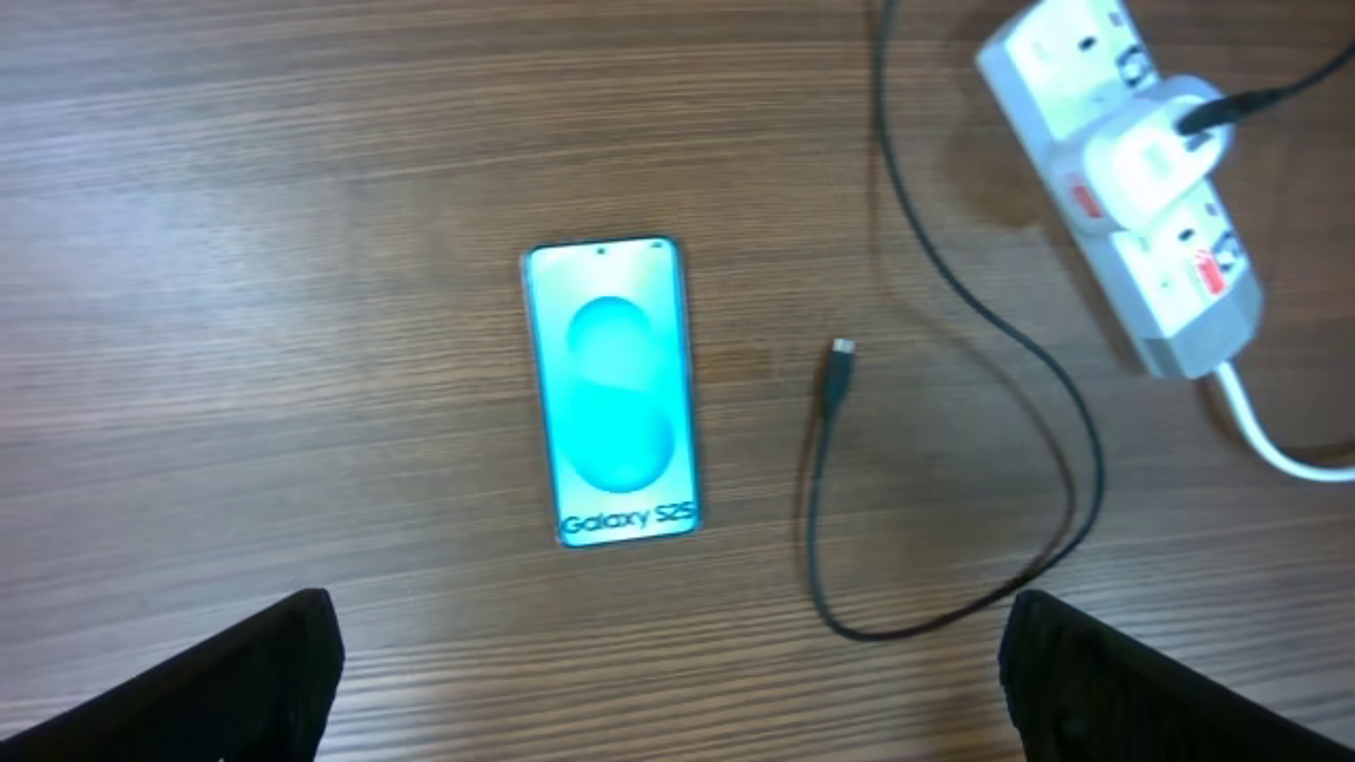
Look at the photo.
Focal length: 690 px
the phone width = 0.07 meters
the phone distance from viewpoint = 0.32 meters
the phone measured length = 0.14 meters
